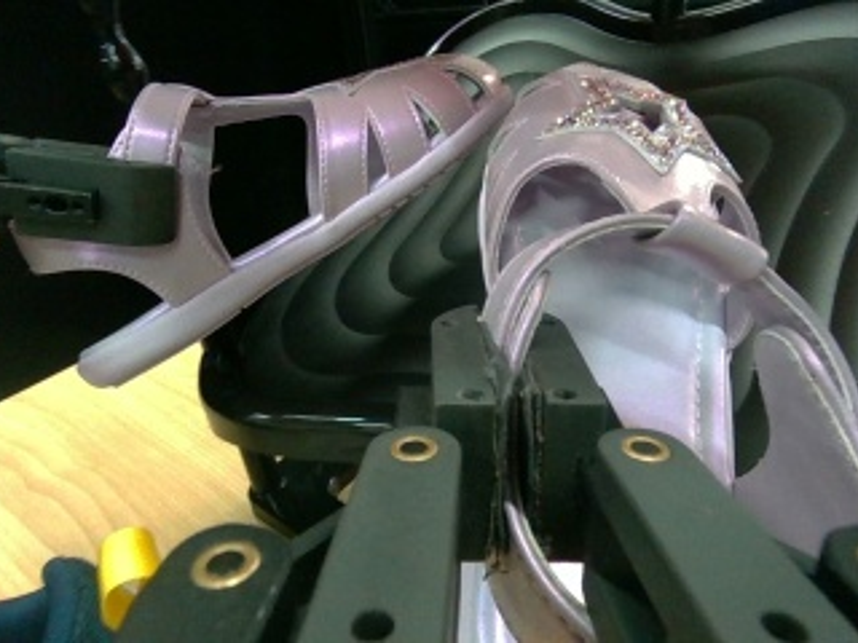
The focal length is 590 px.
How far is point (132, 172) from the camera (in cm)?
15.8
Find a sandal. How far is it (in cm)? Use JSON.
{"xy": [400, 119], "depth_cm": 18.5}
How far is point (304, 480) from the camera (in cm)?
32.4
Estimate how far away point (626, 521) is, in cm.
6.4
